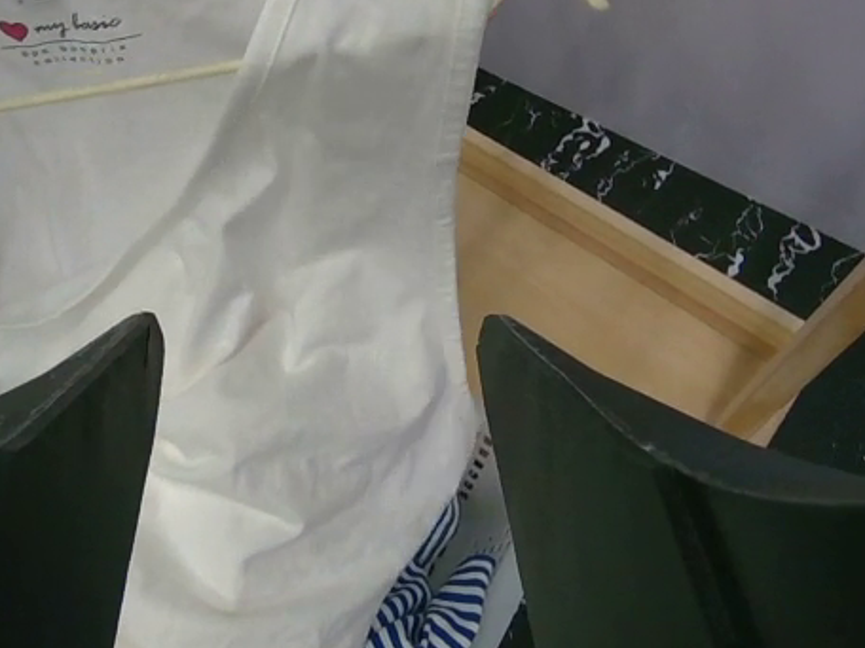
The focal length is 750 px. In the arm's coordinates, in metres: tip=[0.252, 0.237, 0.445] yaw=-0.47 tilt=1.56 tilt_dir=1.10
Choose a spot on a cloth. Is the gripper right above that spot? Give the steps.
Cloth: at (262, 207)
Where the gripper would land: (345, 615)
Error right in the image ≈ -0.032 m
Error up in the image ≈ 0.151 m
Image right, in the arm's axes = (cos(yaw), sin(yaw)) = (cos(-0.47), sin(-0.47)) = (0.892, -0.453)
Image up, in the arm's axes = (-sin(yaw), cos(yaw)) = (0.453, 0.892)
Move = error right × image right + error up × image up = -0.032 × (0.892, -0.453) + 0.151 × (0.453, 0.892) = (0.040, 0.149) m
Target = tip + move = (0.252, 0.237) + (0.040, 0.149) = (0.292, 0.386) m
Length of the move = √(0.040² + 0.149²) = 0.154 m
Lined up (within 0.02 m)? 0.154 ≥ 0.02, so no
